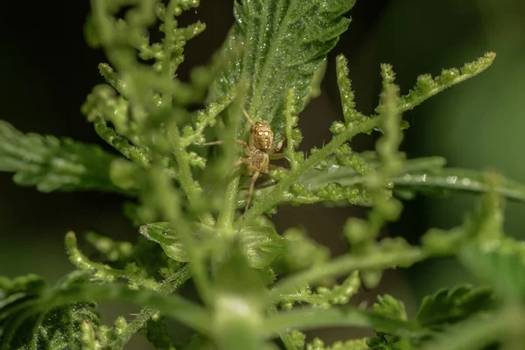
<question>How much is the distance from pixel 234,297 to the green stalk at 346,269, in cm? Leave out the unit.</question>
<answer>0.9</answer>
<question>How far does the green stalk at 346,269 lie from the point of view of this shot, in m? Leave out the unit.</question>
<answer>0.077</answer>
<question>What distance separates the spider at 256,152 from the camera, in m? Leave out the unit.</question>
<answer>0.111</answer>
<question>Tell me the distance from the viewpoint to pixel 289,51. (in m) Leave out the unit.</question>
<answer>0.109</answer>
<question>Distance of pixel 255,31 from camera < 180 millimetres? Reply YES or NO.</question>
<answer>YES</answer>
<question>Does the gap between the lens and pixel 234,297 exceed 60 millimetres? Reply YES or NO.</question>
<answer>YES</answer>
